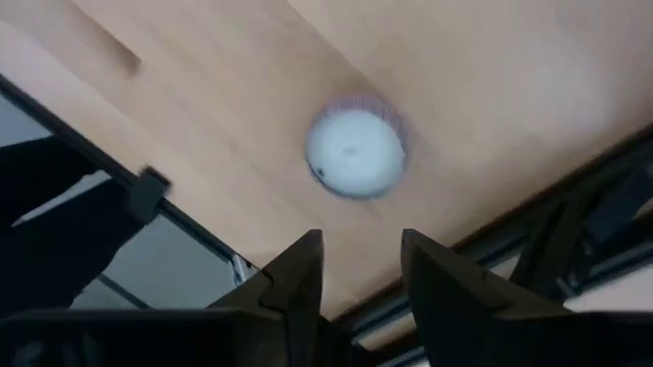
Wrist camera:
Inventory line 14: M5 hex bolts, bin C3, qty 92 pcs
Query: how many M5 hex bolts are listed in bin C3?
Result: There are 92 pcs listed.
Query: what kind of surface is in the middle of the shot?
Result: It's a light wood-look tabletop with dark edges.
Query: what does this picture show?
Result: A blurry view from above of a round white object on a light wood surface, with dark gripper fingers at the bottom edge.
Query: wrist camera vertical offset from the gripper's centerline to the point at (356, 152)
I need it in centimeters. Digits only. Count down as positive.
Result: -0.7
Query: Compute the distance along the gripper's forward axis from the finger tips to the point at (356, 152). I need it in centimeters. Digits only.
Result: 9.0
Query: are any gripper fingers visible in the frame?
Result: Yes, at the bottom.
